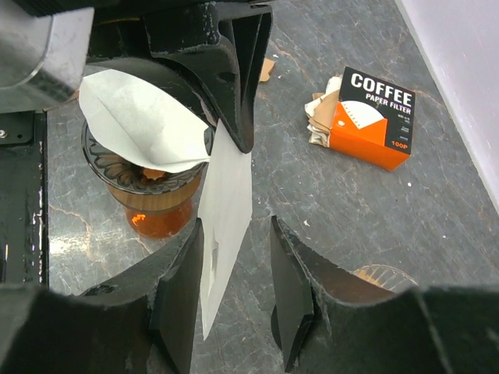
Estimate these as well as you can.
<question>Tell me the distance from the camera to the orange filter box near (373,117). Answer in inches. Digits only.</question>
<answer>20.8</answer>
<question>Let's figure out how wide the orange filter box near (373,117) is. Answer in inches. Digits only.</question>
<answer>5.0</answer>
